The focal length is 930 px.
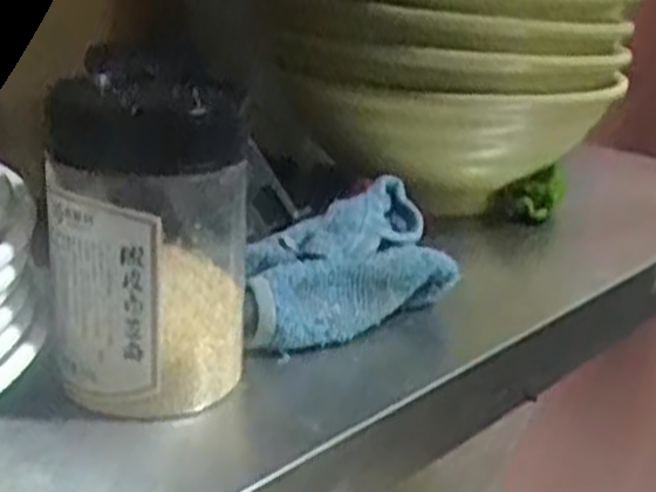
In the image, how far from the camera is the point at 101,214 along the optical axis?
28.5 centimetres

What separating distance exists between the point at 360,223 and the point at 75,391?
0.479ft

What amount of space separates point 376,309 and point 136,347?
0.114m

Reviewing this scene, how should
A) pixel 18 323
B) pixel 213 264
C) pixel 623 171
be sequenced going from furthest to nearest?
1. pixel 623 171
2. pixel 213 264
3. pixel 18 323

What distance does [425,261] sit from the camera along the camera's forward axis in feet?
1.278

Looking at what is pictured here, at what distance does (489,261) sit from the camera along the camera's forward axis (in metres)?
0.542

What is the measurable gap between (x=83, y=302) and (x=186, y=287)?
1.83 inches

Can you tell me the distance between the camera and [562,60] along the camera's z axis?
1.458 ft

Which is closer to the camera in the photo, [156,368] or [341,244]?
[156,368]

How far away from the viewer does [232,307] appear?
1.083 ft

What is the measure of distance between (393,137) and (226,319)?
18.5 centimetres

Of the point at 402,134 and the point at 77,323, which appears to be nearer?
the point at 77,323

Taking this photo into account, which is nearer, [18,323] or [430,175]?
[18,323]

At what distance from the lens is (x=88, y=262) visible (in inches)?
11.55

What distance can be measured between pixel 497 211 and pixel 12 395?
0.304 metres

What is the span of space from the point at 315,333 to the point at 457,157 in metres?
0.159

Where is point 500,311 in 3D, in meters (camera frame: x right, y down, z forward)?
(0.101, 0.038, 0.548)

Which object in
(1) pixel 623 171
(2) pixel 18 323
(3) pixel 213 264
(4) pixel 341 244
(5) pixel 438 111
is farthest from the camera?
(1) pixel 623 171

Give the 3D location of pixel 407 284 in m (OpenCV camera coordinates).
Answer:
(0.033, 0.016, 0.384)

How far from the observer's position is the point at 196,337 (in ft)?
1.036

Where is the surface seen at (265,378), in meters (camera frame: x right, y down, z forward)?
(-0.024, 0.050, 0.350)

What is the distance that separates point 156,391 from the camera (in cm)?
30.6

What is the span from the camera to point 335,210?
41.3 centimetres
